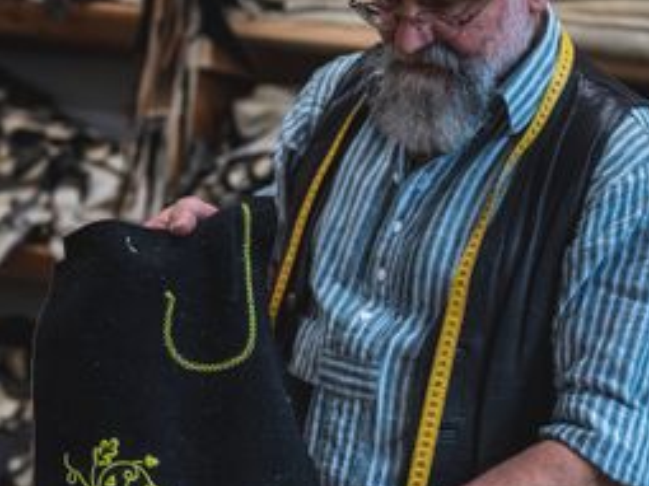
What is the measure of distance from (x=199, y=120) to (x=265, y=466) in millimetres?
1608

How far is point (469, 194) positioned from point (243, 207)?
0.30m

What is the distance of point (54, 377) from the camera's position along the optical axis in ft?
6.96

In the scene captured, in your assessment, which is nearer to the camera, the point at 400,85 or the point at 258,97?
the point at 400,85

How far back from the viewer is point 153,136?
3.60 meters

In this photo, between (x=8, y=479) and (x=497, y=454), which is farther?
(x=8, y=479)

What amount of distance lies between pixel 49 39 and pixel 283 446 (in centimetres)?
225

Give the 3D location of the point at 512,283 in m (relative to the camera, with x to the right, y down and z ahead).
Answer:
(0.24, 0.05, 2.28)

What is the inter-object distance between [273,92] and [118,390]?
160 centimetres

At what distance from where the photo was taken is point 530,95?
2376 millimetres

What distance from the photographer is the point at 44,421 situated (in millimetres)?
2123

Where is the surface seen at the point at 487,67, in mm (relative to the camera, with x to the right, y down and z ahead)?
(213, -229, 2372)

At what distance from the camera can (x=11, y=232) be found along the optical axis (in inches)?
144

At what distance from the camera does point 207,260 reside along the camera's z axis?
7.37ft

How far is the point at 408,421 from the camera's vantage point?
2.29m

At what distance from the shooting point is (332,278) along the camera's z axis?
8.03 feet

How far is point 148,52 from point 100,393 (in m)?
1.63

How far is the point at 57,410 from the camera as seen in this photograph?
6.95 ft

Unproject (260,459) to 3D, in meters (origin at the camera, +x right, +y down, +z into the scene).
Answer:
(-0.08, 0.26, 2.14)

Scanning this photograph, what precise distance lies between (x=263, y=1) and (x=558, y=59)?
4.24 ft

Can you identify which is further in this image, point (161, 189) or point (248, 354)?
point (161, 189)
